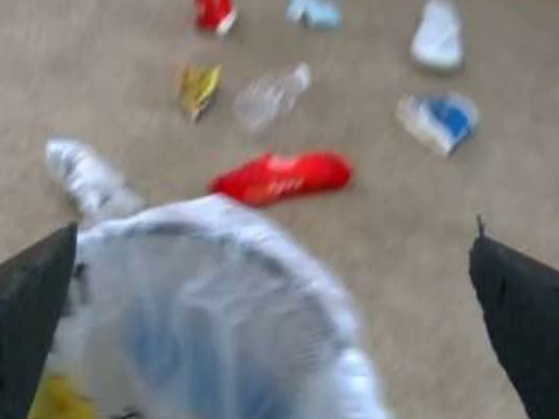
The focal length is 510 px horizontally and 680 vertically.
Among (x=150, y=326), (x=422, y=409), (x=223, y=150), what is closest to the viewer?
(x=150, y=326)

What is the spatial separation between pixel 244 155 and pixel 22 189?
1.112 feet

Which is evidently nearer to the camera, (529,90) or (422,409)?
(422,409)

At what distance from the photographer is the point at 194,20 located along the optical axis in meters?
1.072

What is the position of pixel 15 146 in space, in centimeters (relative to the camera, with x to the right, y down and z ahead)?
(-41.4, -7.4, 75.4)

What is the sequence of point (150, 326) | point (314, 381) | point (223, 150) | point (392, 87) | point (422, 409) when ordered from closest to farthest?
1. point (314, 381)
2. point (150, 326)
3. point (422, 409)
4. point (223, 150)
5. point (392, 87)

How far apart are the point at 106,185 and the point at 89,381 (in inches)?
12.34

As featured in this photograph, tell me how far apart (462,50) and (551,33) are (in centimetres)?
26.8

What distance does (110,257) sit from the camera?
1.175 feet

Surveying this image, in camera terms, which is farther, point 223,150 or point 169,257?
point 223,150

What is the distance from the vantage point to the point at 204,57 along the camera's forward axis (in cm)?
98.5

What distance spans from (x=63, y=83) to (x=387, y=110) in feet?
1.918

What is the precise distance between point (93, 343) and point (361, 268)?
0.418 metres

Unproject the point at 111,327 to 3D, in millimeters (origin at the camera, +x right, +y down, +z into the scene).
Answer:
(-131, 69, 377)

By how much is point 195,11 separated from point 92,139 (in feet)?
1.309

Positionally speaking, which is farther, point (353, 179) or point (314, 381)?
point (353, 179)

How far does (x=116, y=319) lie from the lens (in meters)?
0.376

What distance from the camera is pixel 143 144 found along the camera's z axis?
801mm

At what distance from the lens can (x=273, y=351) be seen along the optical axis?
352 millimetres

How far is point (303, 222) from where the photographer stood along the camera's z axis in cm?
74.3

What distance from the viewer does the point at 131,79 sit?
35.72 inches

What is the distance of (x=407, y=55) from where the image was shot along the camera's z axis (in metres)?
1.093

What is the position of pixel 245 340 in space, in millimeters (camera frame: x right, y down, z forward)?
(-26, 72, 365)
